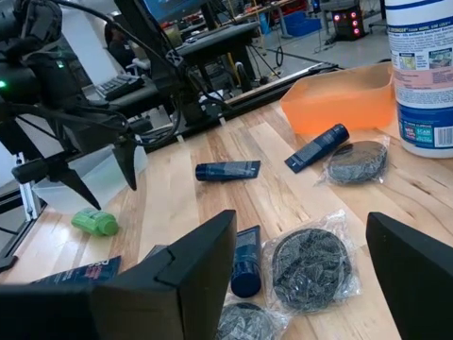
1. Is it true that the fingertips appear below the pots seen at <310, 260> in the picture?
No.
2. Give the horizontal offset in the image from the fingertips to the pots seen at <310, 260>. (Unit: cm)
The lateral offset of the pots seen at <310, 260> from the gripper fingertips is 2.5cm to the right.
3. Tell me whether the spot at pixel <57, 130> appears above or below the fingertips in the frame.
In the frame, the spot at pixel <57, 130> is above the fingertips.
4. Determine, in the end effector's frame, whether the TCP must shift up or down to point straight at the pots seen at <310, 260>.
In gripper coordinates, pointing straight at the pots seen at <310, 260> requires the gripper to move down.
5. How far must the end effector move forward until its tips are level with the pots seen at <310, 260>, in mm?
The forward distance from the fingertips along the approach axis to the pots seen at <310, 260> is 150mm.
